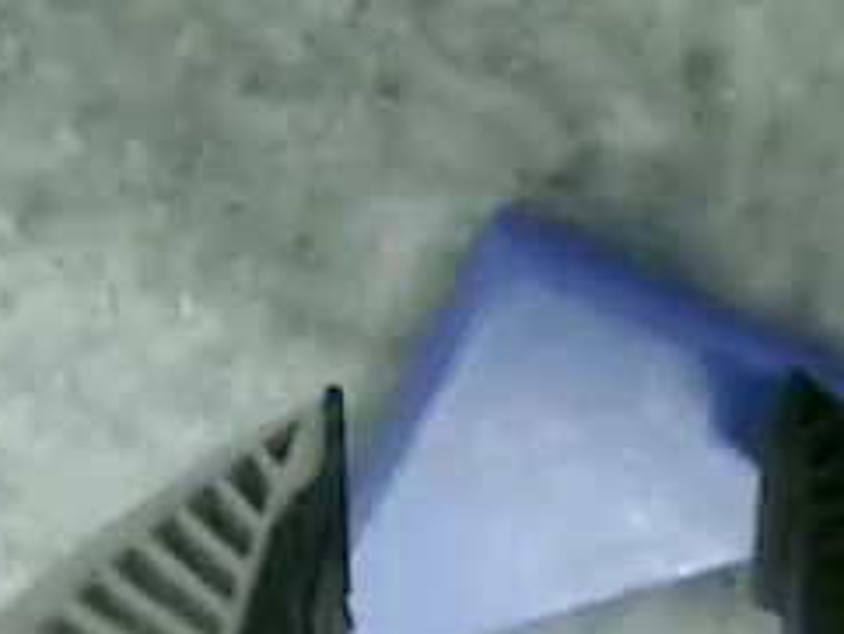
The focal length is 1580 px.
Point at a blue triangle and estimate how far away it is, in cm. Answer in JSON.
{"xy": [569, 422], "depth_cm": 12.3}
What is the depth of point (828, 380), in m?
0.13
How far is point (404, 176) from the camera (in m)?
0.12
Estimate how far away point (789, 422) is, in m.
0.12
